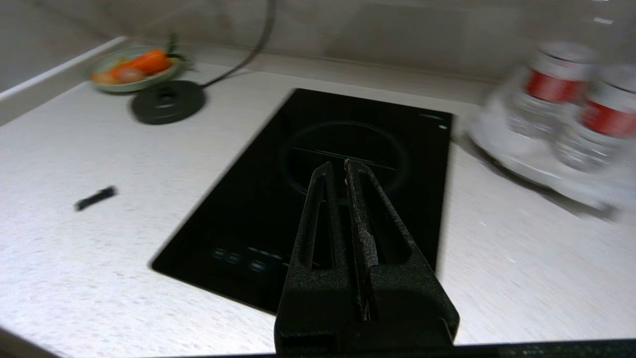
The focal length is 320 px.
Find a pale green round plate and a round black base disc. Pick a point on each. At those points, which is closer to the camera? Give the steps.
Pale green round plate: at (102, 65), depth ≈ 71.7 cm
Round black base disc: at (171, 100), depth ≈ 59.1 cm
Comparison: 59.1 < 71.7
Closer: round black base disc
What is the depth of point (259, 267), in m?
0.355
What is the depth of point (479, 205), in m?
0.411
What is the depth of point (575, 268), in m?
0.345
